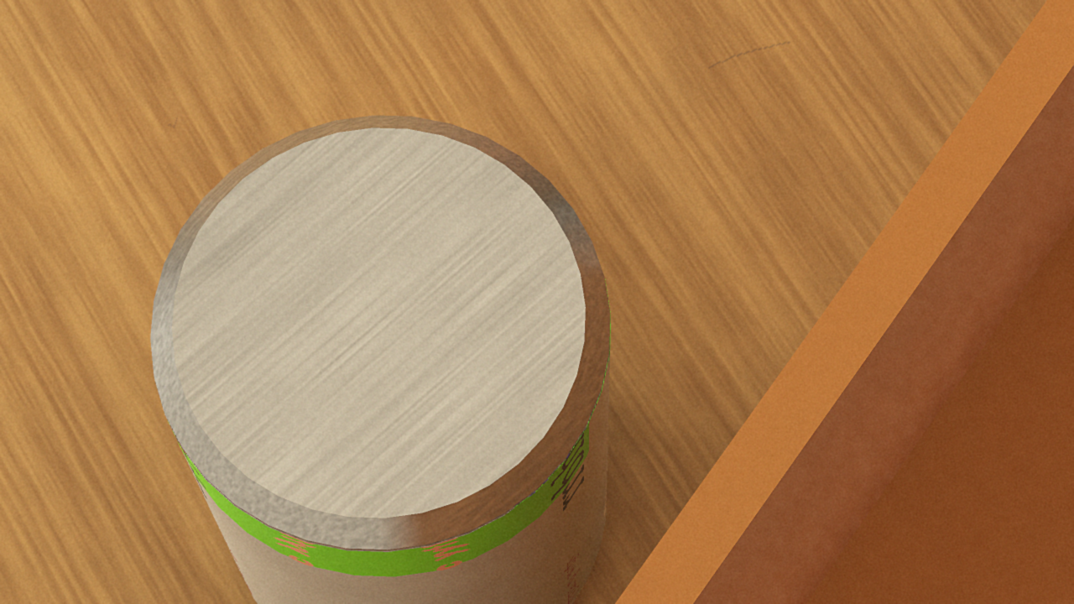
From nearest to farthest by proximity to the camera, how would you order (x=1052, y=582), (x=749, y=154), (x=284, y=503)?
(x=284, y=503), (x=1052, y=582), (x=749, y=154)

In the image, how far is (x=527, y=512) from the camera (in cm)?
44.1

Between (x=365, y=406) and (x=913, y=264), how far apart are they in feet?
0.327

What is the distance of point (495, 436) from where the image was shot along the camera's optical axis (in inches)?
17.00

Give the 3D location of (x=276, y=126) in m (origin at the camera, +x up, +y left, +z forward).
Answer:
(0.036, 0.054, 0.570)

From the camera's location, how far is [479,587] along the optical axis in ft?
1.528

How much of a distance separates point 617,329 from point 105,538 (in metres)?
0.110

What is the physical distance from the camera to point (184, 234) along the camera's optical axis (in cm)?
44.7

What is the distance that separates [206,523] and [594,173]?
0.349 ft

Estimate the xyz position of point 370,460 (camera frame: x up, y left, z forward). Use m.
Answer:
(-0.025, 0.026, 0.431)

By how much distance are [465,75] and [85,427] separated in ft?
0.351

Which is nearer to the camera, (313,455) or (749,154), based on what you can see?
(313,455)

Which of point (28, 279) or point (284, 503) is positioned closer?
point (284, 503)

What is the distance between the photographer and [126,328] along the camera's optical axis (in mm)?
556

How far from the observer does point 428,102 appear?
572mm

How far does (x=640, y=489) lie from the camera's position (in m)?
0.543

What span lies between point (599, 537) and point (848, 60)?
0.391 feet

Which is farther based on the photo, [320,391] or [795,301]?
[795,301]

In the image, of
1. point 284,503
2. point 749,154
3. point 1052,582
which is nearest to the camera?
point 284,503

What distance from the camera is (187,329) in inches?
17.28

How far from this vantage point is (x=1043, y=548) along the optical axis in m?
0.534

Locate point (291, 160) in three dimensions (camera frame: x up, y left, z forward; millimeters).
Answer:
(23, 40, 448)

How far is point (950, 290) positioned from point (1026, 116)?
0.144 feet
